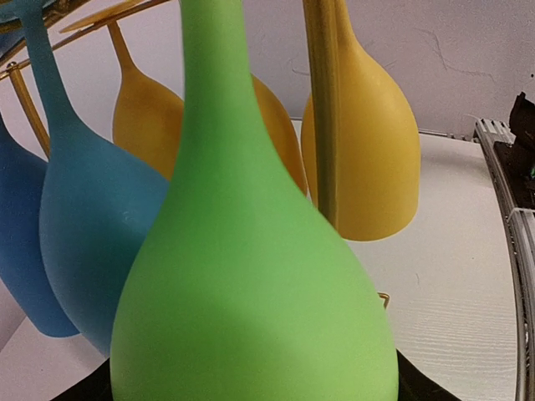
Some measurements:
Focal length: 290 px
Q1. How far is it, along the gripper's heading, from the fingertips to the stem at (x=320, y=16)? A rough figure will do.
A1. About 3 cm.

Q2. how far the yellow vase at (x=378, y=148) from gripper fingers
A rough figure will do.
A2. About 11 cm.

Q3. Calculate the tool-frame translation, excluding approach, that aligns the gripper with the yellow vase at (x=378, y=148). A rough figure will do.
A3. Right 6 cm and up 5 cm.

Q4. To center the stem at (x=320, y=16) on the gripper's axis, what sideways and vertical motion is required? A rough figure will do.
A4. Right 2 cm and up 11 cm.

